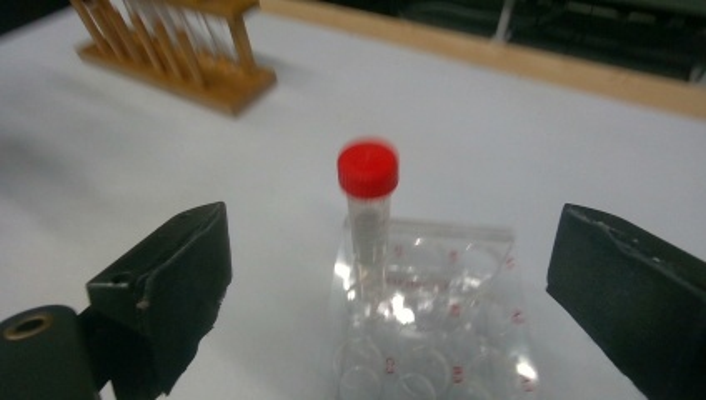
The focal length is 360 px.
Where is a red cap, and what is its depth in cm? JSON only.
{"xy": [368, 155], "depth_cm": 12.1}
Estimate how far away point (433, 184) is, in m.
0.281
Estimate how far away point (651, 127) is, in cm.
31.2
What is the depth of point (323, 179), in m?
0.289
